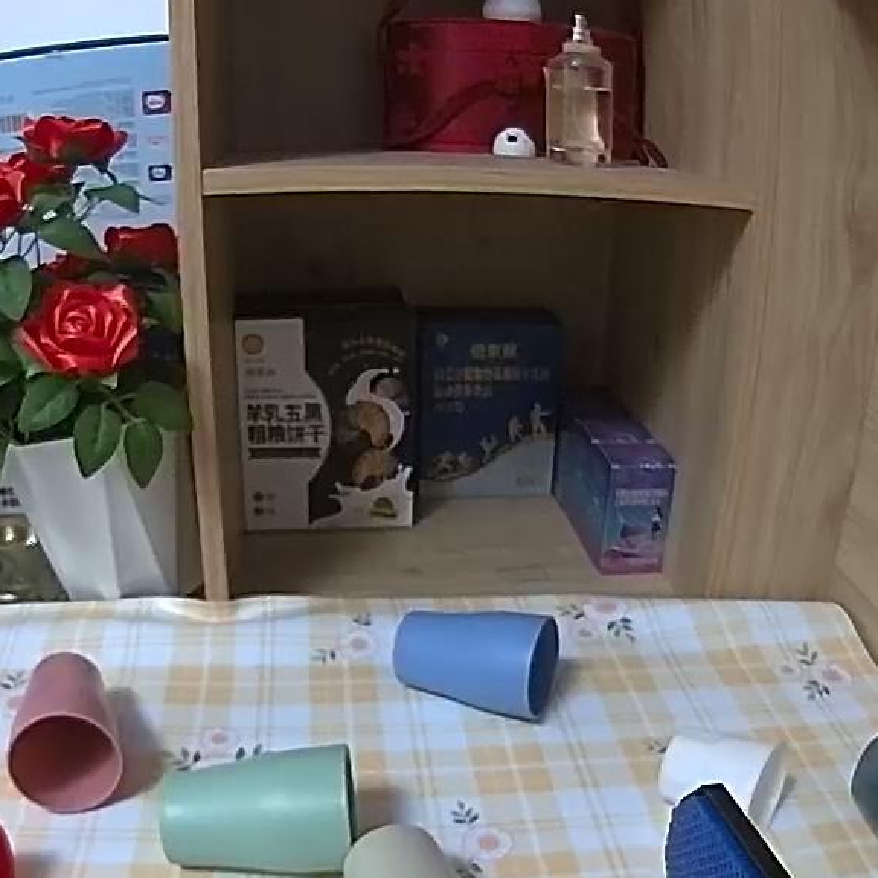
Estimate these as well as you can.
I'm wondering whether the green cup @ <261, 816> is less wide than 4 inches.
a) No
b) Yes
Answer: b) Yes
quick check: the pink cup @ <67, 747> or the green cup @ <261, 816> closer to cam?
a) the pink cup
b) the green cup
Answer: b) the green cup
